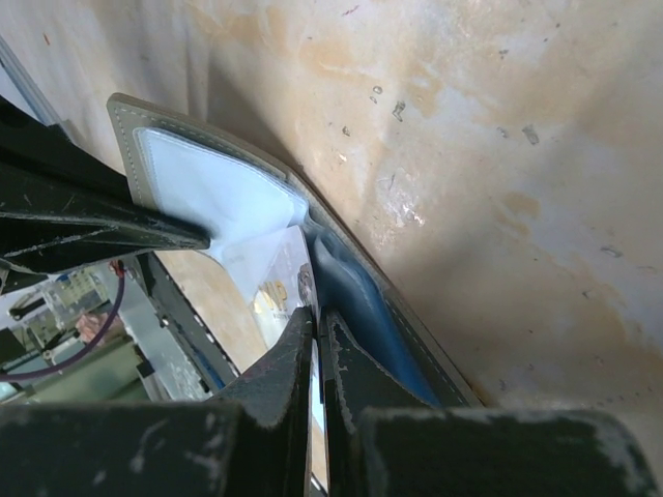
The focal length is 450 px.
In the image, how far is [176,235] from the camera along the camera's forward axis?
181mm

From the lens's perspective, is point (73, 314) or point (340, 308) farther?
point (73, 314)

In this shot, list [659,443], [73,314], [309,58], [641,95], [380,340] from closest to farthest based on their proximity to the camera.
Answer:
1. [641,95]
2. [659,443]
3. [309,58]
4. [380,340]
5. [73,314]

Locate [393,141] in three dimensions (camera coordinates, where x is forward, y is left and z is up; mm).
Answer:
(97, -13, 23)

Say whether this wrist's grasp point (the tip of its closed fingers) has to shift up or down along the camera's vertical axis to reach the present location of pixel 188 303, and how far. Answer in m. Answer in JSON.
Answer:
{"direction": "down", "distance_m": 0.022}

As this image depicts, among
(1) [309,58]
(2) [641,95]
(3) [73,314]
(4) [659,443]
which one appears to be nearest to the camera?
(2) [641,95]

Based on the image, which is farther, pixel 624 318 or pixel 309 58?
pixel 309 58

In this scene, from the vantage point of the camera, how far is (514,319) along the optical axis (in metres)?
0.09

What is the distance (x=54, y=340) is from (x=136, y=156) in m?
3.60

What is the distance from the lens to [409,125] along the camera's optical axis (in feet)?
0.30

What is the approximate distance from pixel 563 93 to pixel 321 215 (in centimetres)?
7.6

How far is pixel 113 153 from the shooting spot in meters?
0.32

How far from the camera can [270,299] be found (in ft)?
0.58

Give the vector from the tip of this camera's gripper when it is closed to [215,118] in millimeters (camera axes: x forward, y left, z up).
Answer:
(11, 38, 68)

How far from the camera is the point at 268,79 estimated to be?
0.12 m

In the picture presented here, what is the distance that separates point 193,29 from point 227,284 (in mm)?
137

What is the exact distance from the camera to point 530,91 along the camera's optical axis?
6.9 cm

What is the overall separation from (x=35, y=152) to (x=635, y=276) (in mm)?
178

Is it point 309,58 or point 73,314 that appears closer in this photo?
point 309,58

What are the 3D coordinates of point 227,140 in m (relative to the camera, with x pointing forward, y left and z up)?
(0.131, 0.030, 0.032)

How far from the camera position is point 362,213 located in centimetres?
11.8

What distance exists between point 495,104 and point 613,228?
0.03 metres

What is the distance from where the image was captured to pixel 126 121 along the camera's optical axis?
0.14m

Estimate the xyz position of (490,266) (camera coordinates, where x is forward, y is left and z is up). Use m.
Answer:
(0.091, -0.033, -0.004)

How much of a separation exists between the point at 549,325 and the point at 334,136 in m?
0.07

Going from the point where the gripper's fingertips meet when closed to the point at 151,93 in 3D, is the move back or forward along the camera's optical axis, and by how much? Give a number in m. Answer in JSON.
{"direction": "forward", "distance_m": 0.051}

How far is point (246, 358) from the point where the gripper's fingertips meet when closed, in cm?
15.8
